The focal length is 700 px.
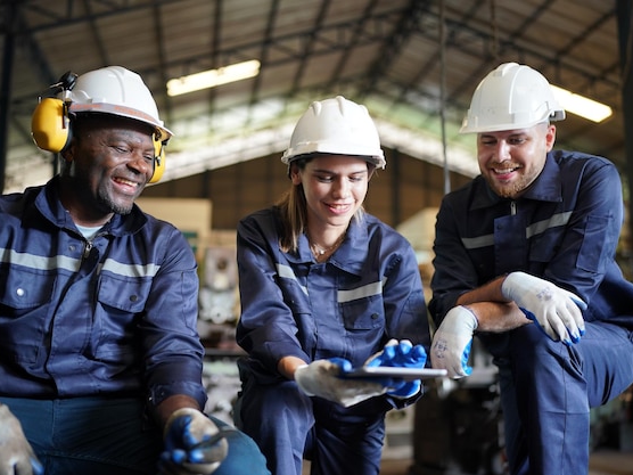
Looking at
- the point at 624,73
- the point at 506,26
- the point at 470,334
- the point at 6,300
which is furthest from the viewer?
the point at 506,26

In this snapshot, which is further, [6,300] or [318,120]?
[318,120]

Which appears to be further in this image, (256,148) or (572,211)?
(256,148)

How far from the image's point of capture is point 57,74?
440 inches

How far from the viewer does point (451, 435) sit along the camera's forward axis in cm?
516

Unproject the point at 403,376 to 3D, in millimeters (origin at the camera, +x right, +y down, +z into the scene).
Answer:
(206, 328, 1653)

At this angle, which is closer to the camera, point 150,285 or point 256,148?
point 150,285

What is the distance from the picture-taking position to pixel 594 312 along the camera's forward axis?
2.57 m

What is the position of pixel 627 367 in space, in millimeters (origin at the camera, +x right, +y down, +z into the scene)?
(1091, 455, 2469)

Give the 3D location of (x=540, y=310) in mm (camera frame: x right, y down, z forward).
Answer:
(671, 219, 2108)

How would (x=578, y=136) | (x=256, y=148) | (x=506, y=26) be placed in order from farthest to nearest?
(x=256, y=148) → (x=578, y=136) → (x=506, y=26)

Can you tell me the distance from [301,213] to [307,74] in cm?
1458

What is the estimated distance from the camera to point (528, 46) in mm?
13031

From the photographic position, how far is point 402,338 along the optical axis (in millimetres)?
2253

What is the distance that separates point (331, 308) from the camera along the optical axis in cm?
228

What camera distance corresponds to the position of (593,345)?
2356 millimetres

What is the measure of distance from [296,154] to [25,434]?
3.88ft

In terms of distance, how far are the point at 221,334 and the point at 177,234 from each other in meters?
3.14

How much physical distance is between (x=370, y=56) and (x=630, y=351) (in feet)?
48.3

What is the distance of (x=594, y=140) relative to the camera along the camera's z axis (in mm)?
15914

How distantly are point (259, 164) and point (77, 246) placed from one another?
1906 cm

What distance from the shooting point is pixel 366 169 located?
234cm

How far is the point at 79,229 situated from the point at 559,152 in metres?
1.84
